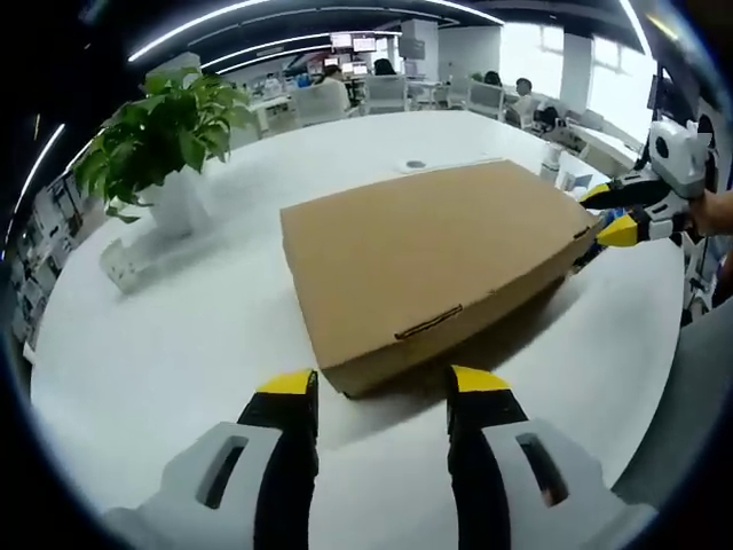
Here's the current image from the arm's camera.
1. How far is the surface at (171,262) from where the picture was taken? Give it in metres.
0.308 m.
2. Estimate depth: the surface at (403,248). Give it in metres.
0.158 m.
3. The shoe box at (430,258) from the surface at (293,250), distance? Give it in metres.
0.093 m.
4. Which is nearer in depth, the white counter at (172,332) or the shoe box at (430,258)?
The shoe box.
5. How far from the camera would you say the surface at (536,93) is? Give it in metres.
2.896 m.
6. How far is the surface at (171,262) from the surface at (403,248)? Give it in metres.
0.402 m.
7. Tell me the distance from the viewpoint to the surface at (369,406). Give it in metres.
0.171 m.
